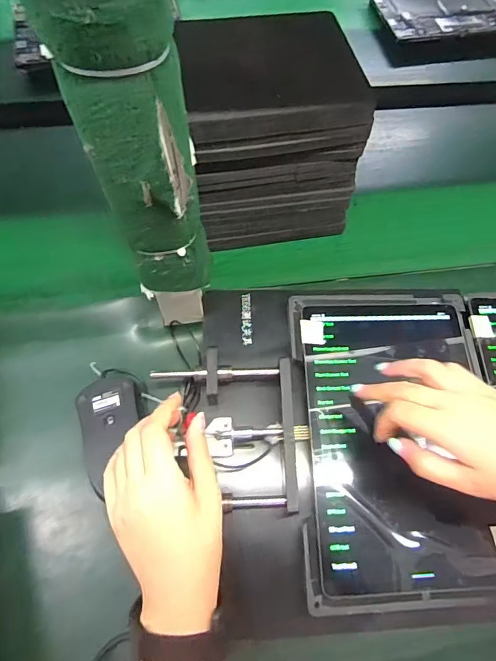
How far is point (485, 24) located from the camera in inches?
27.25

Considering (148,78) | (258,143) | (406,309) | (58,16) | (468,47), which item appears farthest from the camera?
(468,47)

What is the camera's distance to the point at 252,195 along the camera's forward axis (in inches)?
17.40

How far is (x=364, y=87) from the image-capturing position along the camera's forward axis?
38.8 cm

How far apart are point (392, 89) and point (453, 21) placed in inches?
6.51

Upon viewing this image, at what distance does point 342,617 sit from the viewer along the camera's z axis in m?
0.361

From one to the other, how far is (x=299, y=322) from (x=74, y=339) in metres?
0.231

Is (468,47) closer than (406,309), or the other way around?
(406,309)

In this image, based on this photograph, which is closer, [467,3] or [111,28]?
[111,28]

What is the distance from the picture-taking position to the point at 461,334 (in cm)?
43.7

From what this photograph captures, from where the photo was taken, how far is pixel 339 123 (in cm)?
38.4

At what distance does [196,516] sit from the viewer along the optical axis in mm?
296

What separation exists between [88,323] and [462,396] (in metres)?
0.362

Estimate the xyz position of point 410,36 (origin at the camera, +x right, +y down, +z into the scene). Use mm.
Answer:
(274, -496, 677)

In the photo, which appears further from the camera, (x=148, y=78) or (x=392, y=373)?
(x=392, y=373)

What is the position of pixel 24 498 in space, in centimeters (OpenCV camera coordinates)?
(-19.6, 14.7, 40.3)

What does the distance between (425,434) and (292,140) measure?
0.283 metres

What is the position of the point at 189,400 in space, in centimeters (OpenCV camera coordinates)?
(-5.6, 6.8, 43.0)

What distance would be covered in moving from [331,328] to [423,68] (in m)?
0.551

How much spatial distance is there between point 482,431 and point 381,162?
442mm

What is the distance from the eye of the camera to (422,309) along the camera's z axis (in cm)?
44.8

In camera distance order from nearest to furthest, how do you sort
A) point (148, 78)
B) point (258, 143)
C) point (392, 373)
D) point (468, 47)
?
point (148, 78) → point (392, 373) → point (258, 143) → point (468, 47)

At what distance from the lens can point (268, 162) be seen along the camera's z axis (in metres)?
0.413
